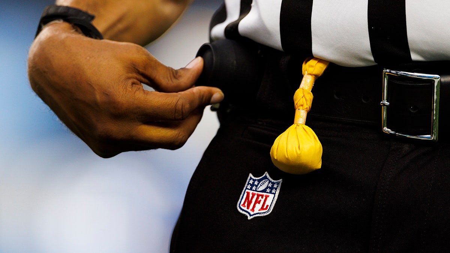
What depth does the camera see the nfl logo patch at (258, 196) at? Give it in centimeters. 55.6 cm from the camera.
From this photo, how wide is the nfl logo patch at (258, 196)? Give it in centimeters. Maybe 3.3 cm.
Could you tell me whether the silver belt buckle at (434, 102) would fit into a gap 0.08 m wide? yep
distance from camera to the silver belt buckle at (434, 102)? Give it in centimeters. Depth: 47.9 cm.
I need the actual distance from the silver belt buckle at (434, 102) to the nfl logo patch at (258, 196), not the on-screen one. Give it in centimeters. I get 17.8 cm.
